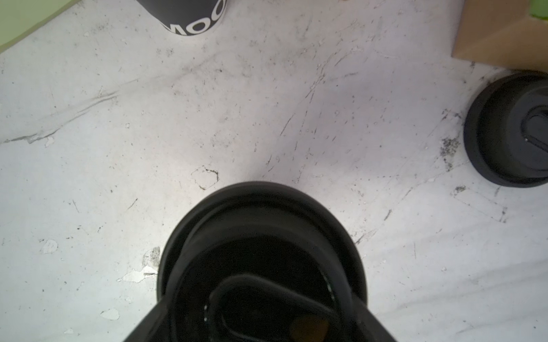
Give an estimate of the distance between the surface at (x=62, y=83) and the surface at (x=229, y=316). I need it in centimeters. ~24.4 cm
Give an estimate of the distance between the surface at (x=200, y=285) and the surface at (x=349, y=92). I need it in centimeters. ~18.7 cm
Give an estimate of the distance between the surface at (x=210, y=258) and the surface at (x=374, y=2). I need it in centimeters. ~23.1 cm
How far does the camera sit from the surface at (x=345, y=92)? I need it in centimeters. The depth is 20.7 cm.
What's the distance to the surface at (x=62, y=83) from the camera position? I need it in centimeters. Its depth is about 19.5 cm.
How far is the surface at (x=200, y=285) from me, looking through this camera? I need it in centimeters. About 8.0 cm.
